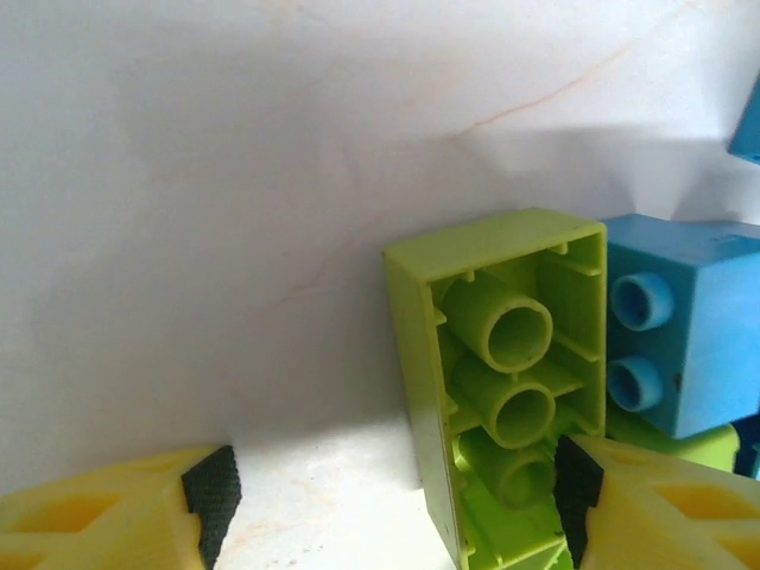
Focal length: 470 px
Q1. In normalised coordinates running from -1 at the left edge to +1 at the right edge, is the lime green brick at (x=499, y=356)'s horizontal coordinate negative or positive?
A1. positive

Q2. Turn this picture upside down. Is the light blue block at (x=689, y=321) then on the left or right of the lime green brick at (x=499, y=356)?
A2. left

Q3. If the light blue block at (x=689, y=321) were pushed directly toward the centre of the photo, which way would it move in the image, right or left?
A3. left

